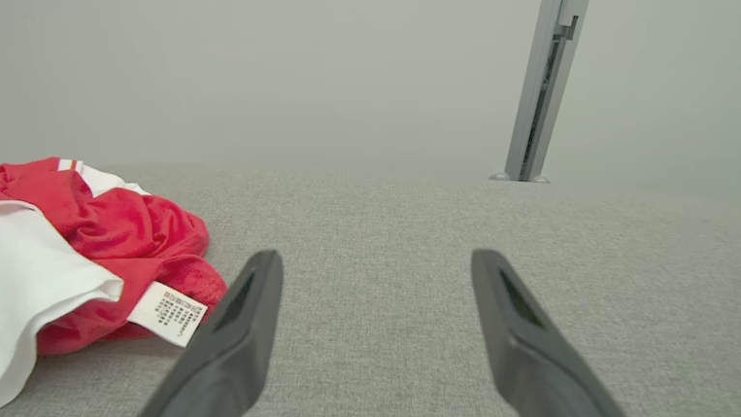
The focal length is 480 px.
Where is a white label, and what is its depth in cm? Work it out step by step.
Location: (169, 314)
Endpoints: (157, 334), (178, 291)
Apparent size = sqrt((178 - 157)^2 + (334 - 291)^2) = 48 px
Real size ≈ 2.3 cm
Distance from the camera = focal length * real size / apparent size = 480 * 2.3 / 48 = 23.0 cm
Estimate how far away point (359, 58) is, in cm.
75.1
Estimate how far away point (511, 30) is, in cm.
72.7
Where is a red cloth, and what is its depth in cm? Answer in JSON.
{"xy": [126, 229], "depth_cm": 30.2}
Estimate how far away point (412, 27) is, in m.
0.73
